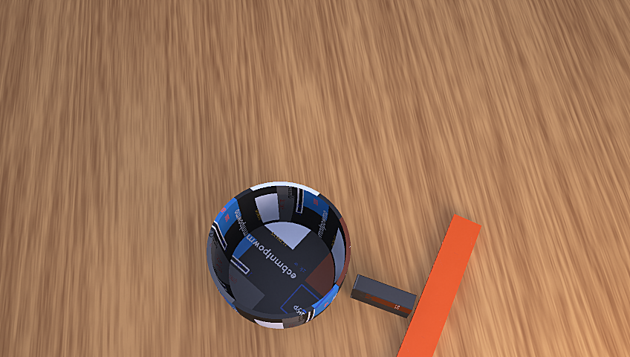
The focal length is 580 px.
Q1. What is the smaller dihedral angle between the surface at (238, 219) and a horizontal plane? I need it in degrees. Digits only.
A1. 85

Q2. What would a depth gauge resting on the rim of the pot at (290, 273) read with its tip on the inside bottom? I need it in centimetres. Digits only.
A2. 8.6

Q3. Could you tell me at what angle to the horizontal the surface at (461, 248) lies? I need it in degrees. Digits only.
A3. 0

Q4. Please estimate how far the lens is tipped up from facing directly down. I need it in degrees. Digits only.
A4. 26

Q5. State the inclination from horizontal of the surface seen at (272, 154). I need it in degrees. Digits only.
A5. 0

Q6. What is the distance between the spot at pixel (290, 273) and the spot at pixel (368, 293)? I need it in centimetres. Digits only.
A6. 9.9

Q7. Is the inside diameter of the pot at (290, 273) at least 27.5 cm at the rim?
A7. No.

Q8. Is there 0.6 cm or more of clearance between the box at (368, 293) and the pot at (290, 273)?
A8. Yes.

